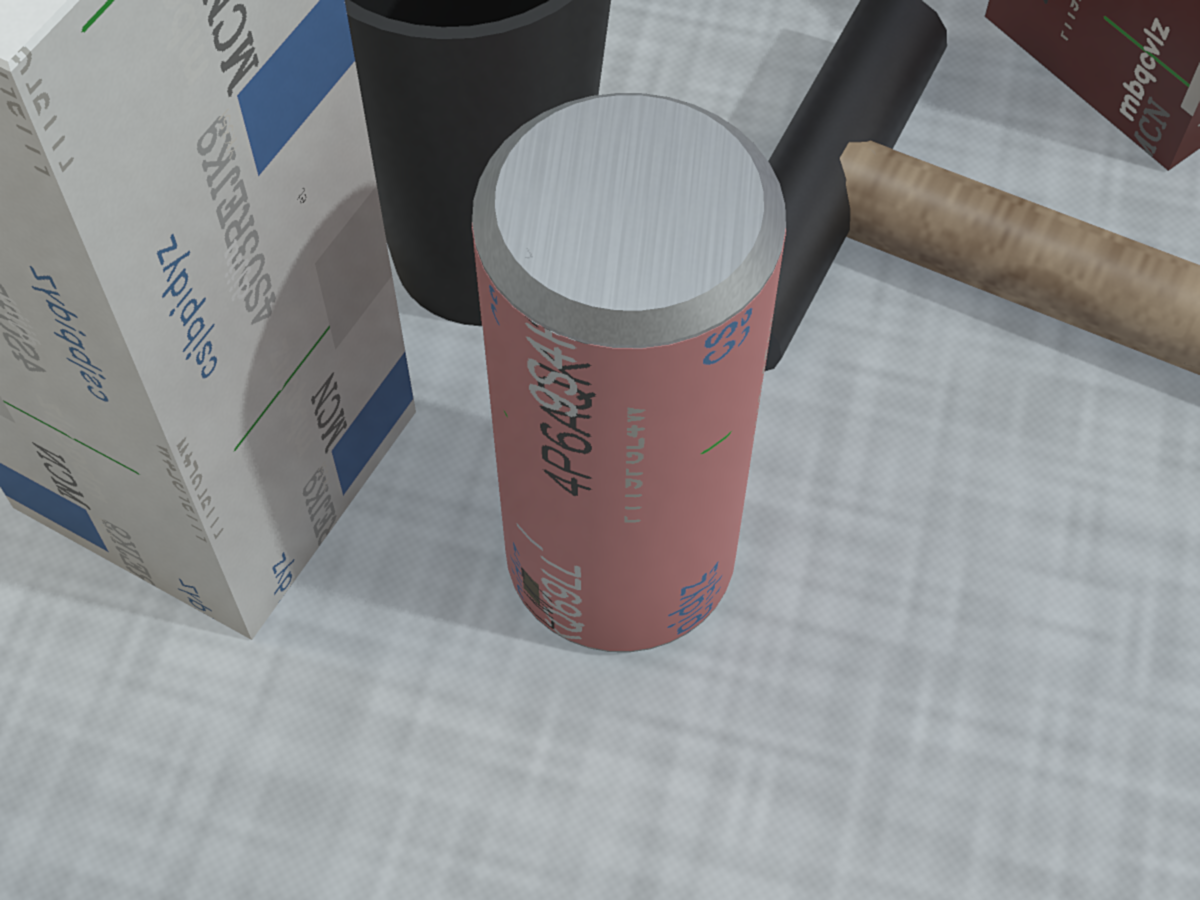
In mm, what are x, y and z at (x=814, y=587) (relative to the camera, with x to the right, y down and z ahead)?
(49, 32, 408)

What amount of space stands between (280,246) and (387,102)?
0.169 ft

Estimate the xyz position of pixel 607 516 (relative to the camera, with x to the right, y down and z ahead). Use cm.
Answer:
(0.1, 1.3, 33.9)

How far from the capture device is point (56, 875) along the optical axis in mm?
375

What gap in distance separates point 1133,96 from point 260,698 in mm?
269

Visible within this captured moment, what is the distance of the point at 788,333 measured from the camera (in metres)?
0.423

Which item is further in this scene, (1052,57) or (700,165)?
(1052,57)

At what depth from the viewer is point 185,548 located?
1.216 feet

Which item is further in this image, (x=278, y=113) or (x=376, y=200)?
(x=376, y=200)

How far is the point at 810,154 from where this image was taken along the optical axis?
1.435 ft

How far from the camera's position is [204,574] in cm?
37.9

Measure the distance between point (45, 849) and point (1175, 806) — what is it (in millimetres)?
243

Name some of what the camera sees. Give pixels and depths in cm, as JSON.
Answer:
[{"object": "can", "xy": [625, 358], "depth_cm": 29.0}]

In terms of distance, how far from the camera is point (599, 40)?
14.59 inches

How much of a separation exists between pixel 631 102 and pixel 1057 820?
18.4 centimetres

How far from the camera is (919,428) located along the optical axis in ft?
1.409

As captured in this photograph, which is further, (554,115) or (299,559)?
(299,559)

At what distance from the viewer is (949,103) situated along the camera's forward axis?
0.480m
